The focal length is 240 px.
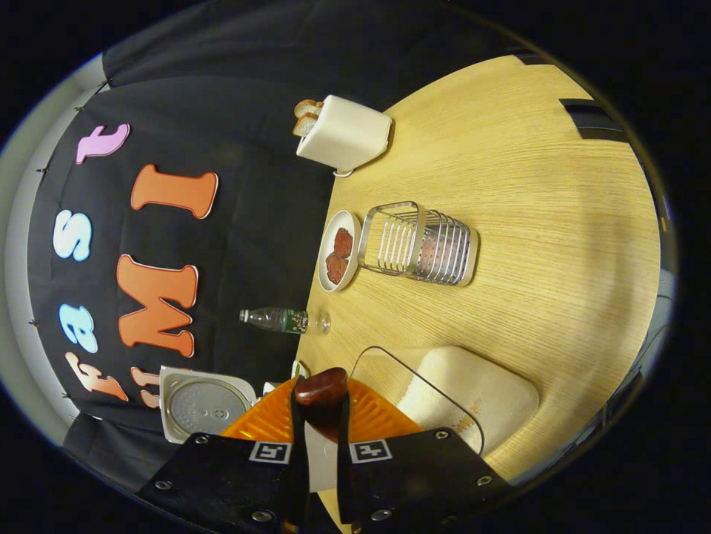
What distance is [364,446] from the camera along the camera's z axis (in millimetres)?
58

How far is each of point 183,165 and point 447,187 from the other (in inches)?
28.68

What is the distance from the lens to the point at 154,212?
1.676ft

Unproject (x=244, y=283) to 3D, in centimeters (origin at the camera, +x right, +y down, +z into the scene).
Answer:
(-34.8, 5.9, 68.4)

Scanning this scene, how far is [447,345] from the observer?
0.264 meters

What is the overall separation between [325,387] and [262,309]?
464 mm

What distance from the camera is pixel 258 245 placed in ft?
2.255

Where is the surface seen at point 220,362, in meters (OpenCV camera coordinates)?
(-0.466, 0.387, 0.676)

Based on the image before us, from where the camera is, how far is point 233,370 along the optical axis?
2.308 ft

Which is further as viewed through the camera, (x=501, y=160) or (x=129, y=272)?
(x=129, y=272)

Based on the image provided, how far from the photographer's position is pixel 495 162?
8.83 inches

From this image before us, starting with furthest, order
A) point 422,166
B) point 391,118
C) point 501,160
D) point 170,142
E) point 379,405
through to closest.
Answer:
1. point 170,142
2. point 391,118
3. point 422,166
4. point 501,160
5. point 379,405

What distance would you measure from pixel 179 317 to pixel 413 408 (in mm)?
725

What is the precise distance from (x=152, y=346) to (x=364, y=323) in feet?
2.413

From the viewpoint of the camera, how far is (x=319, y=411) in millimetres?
91

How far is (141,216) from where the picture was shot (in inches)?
19.31

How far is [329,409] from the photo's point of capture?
0.302ft

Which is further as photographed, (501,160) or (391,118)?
(391,118)

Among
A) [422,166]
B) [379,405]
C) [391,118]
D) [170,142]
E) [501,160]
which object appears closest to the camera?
[379,405]

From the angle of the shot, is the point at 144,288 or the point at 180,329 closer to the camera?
the point at 144,288

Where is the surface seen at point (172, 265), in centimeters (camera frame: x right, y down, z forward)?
(-55.0, -0.8, 56.6)

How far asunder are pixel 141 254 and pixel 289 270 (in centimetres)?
50.5

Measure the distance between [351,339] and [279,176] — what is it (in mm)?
585
